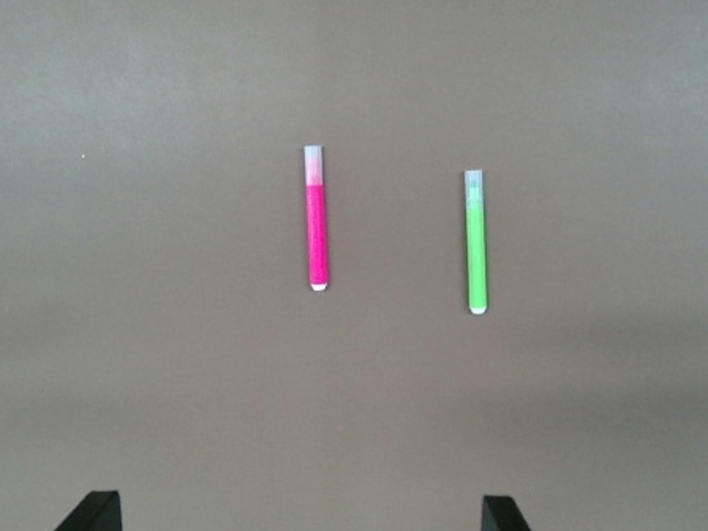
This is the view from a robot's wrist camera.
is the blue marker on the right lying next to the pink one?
the right one is green, not blue
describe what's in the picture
A pink marker and a green marker lie roughly parallel on a plain grey-brown surface, with two dark gripper tips showing at the bottom edge.
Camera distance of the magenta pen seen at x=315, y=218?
57 cm
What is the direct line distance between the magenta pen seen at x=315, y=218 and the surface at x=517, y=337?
22 cm
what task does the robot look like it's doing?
probably picking up markers
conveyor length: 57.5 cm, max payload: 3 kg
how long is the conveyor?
57.5 cm
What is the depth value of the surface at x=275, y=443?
61 cm
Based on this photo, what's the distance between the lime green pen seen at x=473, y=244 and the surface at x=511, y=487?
25 cm
